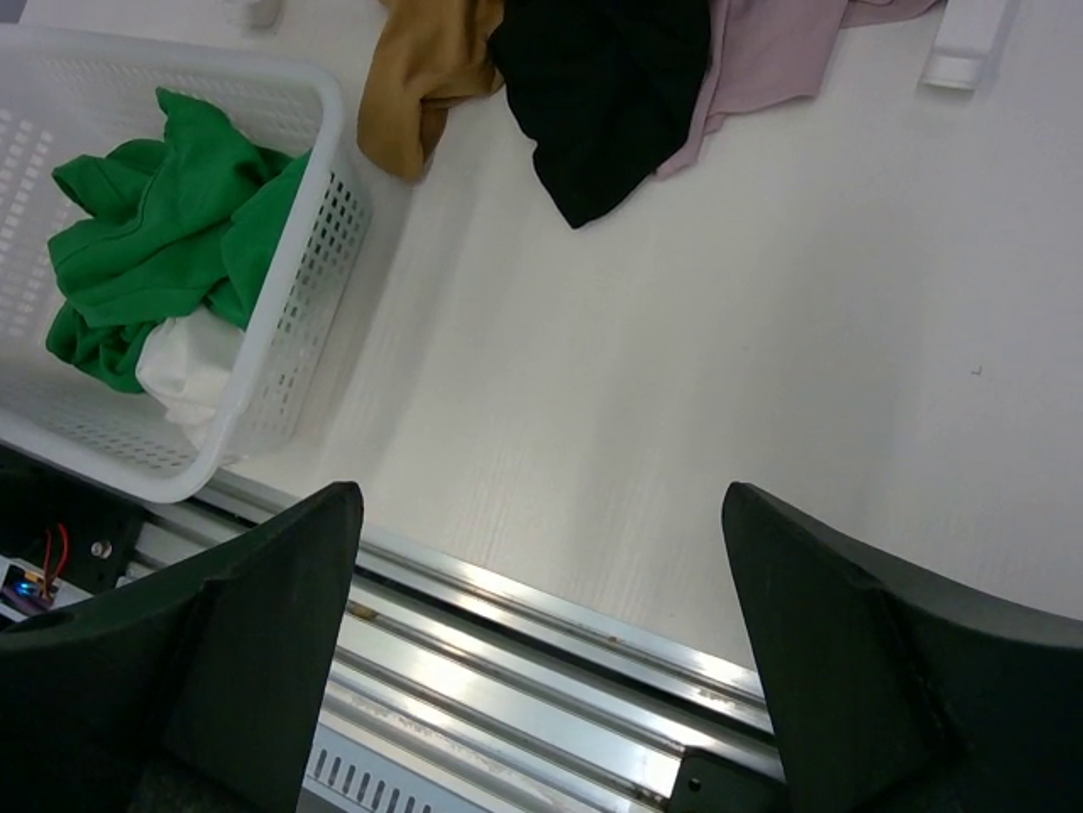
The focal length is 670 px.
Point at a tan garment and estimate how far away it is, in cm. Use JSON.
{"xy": [430, 60], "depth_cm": 42.8}
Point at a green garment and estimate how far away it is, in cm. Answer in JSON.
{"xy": [190, 207], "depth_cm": 41.6}
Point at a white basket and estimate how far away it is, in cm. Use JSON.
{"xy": [76, 92], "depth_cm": 49.2}
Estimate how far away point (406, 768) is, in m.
0.400
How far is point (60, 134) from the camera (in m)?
0.526
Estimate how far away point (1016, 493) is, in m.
0.334
